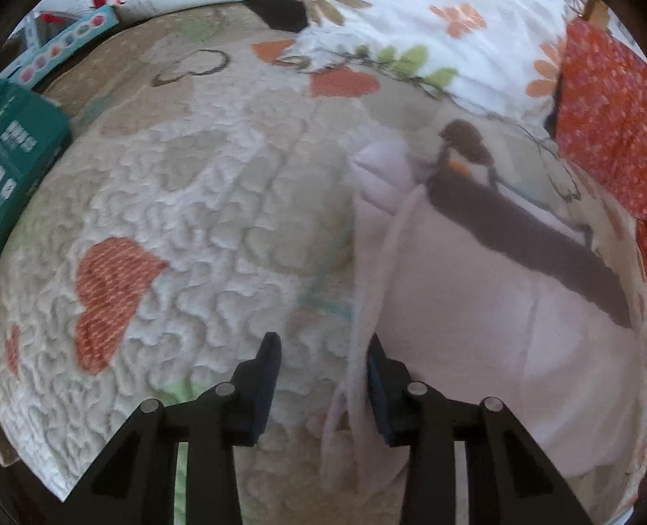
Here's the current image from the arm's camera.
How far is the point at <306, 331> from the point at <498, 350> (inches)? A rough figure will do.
5 inches.
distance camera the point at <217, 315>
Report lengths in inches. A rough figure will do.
5 inches.
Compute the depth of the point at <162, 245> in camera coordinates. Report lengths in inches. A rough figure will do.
6 inches.
